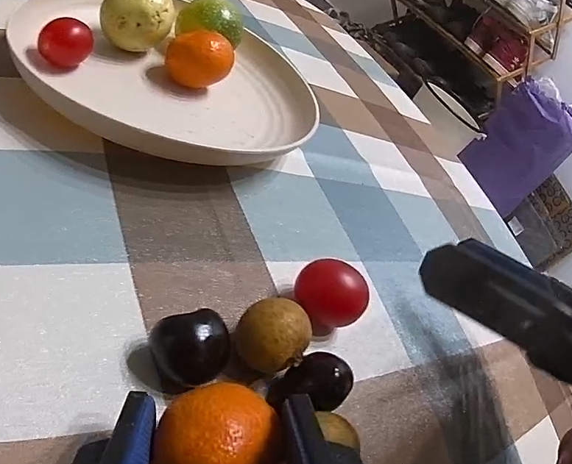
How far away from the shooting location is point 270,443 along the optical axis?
4.14 inches

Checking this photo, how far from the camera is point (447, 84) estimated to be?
1831mm

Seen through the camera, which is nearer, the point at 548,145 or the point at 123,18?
the point at 123,18

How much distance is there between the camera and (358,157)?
38.4 centimetres

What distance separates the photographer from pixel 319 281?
8.40 inches

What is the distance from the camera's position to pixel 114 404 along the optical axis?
14.9 centimetres

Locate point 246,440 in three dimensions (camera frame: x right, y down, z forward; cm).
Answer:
(-0.9, 5.0, 10.2)

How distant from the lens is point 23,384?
134 mm

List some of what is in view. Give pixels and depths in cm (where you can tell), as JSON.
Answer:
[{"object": "small tan fruit", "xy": [337, 432]}, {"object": "green fruit", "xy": [208, 18], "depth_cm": 31.4}, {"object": "yellow fruit", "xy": [136, 15], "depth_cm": 27.1}, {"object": "red tomato", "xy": [331, 291], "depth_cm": 21.1}, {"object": "dark plum", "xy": [193, 345], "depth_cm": 15.5}, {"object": "small tomato", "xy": [65, 41], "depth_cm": 24.0}]

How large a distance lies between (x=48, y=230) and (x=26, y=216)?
0.042 ft

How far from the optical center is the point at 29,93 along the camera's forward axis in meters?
0.23

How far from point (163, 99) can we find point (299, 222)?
0.398ft

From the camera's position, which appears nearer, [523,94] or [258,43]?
[258,43]

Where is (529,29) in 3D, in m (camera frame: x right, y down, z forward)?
(0.959, -0.799, 1.449)

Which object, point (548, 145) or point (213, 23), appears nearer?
point (213, 23)

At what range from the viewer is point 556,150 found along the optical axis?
4.687ft

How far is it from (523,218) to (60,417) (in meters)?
1.87

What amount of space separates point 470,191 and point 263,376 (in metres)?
0.40
